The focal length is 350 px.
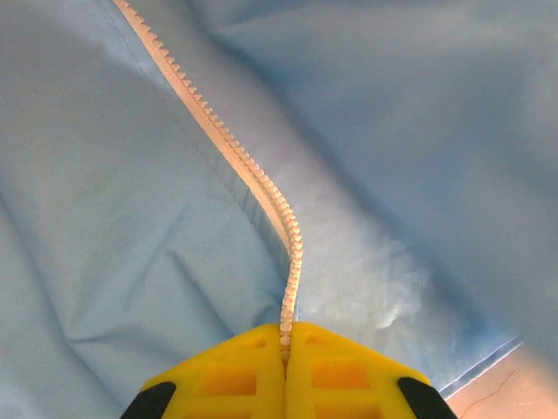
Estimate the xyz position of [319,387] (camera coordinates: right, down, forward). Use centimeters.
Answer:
(0.8, 3.5, 6.9)

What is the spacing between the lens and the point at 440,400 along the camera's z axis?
58 millimetres

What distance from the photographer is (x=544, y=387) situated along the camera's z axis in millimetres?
209

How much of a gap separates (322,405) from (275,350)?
0.019 metres

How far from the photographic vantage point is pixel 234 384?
2.86 inches

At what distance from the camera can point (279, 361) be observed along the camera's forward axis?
0.071 metres

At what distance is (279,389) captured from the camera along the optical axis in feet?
0.204

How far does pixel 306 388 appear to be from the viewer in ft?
0.202

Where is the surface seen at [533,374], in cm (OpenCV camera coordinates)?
(15.1, 9.8, 20.6)

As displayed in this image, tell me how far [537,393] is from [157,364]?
0.726 ft

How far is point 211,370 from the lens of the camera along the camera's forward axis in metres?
0.070

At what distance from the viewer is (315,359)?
7.2cm

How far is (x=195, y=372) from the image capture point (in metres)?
0.068

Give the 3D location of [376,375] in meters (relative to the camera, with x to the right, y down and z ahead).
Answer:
(0.018, 0.031, 0.066)
